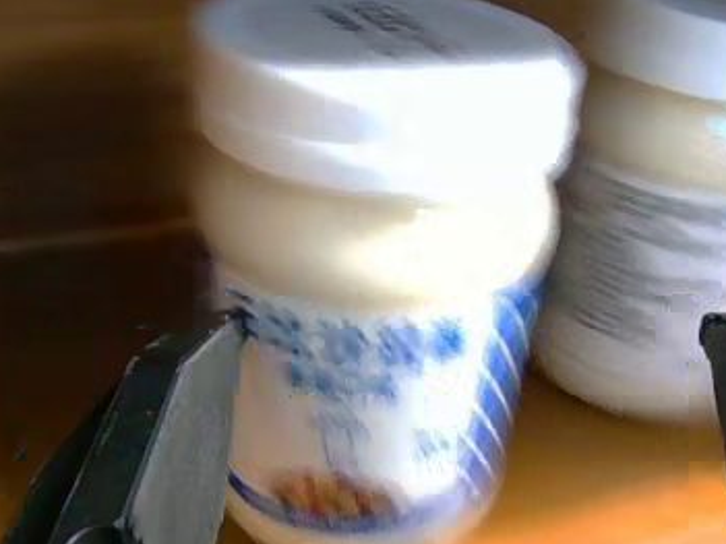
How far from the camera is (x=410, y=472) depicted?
0.14 m

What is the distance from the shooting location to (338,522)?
0.14m

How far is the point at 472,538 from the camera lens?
0.17 metres

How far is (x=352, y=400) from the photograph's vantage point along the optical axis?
13.1 cm

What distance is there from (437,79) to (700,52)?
6.9cm

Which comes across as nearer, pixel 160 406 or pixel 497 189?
pixel 160 406

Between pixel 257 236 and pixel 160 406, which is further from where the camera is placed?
pixel 257 236

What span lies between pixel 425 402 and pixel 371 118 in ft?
0.16

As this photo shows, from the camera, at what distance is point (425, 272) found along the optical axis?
121mm

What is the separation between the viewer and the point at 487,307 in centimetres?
12.9

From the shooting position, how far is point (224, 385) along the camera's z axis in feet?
0.34

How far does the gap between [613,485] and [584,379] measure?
0.089 feet

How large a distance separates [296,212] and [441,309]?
2.6cm

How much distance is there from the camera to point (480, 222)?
12.2 centimetres

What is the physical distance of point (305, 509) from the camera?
145 millimetres

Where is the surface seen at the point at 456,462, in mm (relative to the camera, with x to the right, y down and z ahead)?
(17, 34, 144)

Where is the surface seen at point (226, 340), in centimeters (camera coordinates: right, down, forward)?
(-1.7, 0.9, 10.3)

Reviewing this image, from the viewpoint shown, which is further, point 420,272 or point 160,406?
point 420,272

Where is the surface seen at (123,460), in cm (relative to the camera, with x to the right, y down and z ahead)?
(-2.2, 1.7, 7.6)

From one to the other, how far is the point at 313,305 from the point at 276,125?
0.03 meters
